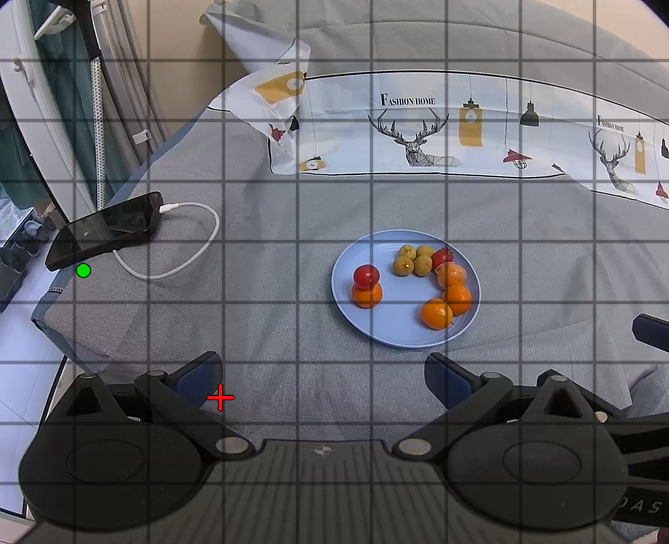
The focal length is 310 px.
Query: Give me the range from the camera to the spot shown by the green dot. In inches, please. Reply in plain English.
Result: It's 9.7 inches away.
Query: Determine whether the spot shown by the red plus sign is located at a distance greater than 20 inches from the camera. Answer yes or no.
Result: no
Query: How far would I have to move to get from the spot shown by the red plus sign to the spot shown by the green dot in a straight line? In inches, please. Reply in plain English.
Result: 7.6 inches or so.
